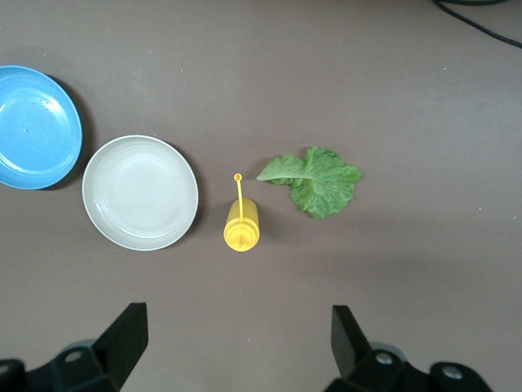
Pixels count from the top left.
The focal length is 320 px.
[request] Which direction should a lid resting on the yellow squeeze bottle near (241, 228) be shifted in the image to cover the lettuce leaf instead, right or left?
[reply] right
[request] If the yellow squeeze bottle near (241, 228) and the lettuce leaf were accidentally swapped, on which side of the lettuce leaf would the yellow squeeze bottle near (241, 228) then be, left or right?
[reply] right
